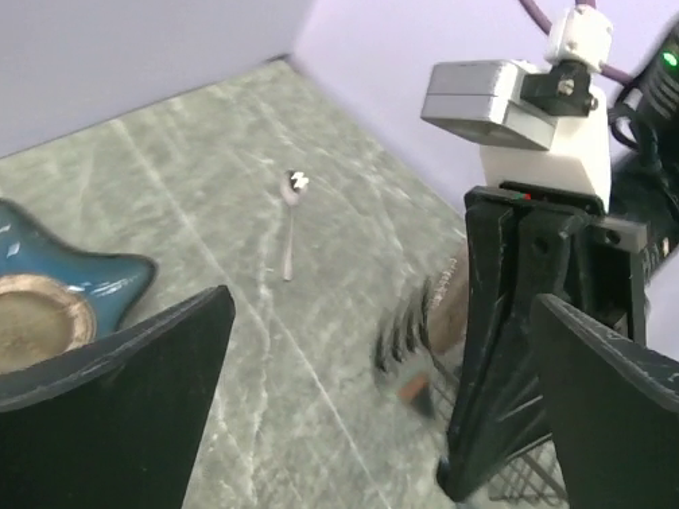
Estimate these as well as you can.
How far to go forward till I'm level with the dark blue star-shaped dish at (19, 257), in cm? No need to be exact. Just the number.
19
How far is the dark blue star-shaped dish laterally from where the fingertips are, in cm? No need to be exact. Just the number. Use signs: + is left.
32
